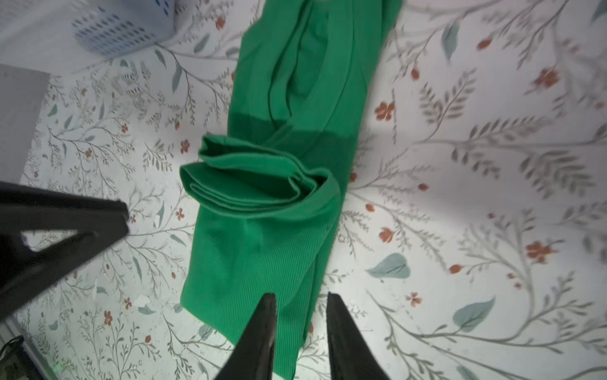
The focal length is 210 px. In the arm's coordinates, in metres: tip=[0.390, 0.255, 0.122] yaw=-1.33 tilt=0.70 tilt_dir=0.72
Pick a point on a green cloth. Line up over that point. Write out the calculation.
Green cloth: at (266, 184)
Where the gripper would land: (341, 261)
Gap right in the picture ≈ -0.058 m
Gap up in the picture ≈ 0.064 m
Picture right, in the arm's axes = (cos(yaw), sin(yaw)) = (cos(-1.33), sin(-1.33)) = (0.238, -0.971)
Picture up, in the arm's axes = (-sin(yaw), cos(yaw)) = (0.971, 0.238)
Move = gap right × picture right + gap up × picture up = -0.058 × (0.238, -0.971) + 0.064 × (0.971, 0.238) = (0.048, 0.072) m
Target = tip + move = (0.390, 0.255) + (0.048, 0.072) = (0.438, 0.327) m
Length of the move = √(0.048² + 0.072²) = 0.087 m
Lined up before the move (within 0.02 m)? 0.087 ≥ 0.02, so no
